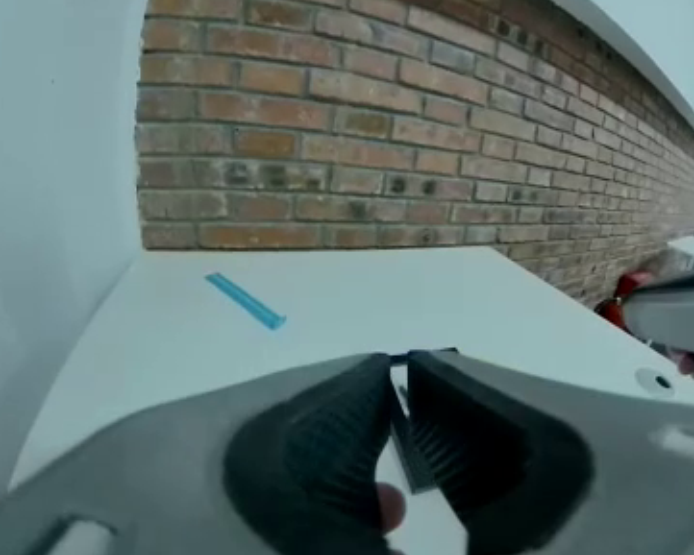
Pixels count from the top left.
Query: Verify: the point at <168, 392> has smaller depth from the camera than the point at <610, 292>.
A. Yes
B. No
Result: A. Yes
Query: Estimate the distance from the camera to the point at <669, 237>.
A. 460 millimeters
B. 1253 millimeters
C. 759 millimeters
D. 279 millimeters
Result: B. 1253 millimeters
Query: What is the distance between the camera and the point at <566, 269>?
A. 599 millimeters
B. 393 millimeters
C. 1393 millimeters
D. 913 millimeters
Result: D. 913 millimeters
